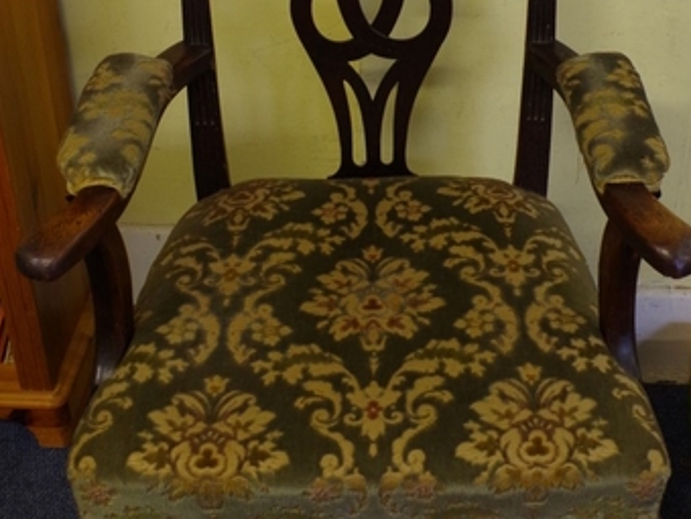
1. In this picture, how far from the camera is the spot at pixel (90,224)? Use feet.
6.0
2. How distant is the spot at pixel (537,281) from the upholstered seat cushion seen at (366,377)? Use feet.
0.8
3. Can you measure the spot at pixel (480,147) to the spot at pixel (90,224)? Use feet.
2.6
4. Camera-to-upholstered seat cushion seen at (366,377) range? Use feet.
6.3
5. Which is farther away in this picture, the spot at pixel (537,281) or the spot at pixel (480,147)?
spot at pixel (480,147)
